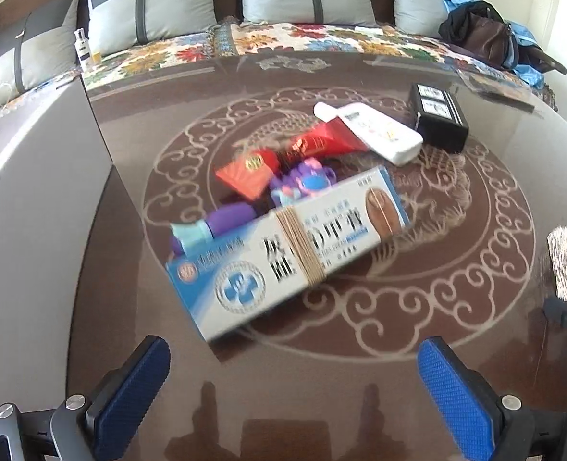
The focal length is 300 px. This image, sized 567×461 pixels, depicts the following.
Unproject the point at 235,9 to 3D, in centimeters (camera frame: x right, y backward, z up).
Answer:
(-20.5, -98.0, 93.2)

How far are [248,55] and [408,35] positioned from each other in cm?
98.2

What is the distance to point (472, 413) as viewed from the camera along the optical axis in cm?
5.8

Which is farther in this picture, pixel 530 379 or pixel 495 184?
pixel 495 184

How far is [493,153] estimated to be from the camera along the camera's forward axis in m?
0.277

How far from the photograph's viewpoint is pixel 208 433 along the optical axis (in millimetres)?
117

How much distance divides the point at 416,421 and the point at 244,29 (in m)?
1.171

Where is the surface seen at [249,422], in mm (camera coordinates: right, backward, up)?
(-17, -121, -93)

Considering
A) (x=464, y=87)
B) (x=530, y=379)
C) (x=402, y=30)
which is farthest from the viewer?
(x=402, y=30)

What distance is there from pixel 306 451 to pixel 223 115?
0.313 m

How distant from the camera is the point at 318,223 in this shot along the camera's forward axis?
157 mm

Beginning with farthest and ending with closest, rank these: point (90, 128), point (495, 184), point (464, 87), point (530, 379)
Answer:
point (464, 87), point (495, 184), point (90, 128), point (530, 379)

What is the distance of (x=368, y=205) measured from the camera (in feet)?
0.554

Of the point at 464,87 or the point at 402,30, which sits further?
the point at 402,30

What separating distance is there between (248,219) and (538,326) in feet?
0.701

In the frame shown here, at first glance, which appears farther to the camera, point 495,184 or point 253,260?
point 495,184

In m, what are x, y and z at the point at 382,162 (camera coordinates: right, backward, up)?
(0.087, -0.248, 0.061)

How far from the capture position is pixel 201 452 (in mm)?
110

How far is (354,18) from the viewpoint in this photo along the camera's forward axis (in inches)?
38.98

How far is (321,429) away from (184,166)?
225 mm

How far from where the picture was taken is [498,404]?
0.184 ft

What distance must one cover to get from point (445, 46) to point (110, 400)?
1452 mm

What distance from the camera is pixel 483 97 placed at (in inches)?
15.71
